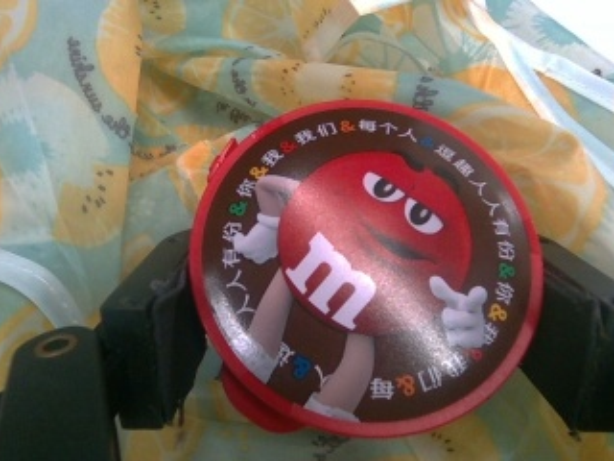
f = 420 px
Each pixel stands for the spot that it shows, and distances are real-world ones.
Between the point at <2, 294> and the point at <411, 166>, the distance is 9.1 centimetres.
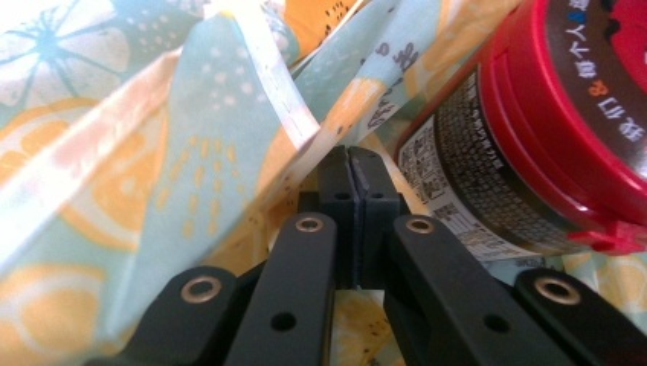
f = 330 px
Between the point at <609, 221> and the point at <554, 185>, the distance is 1.2 centimetres.
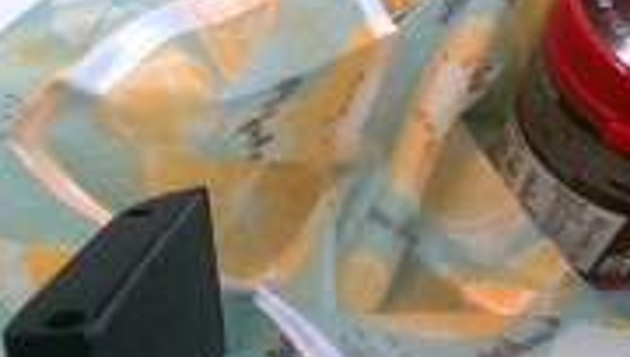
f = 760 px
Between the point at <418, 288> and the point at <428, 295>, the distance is 0.3 centimetres.
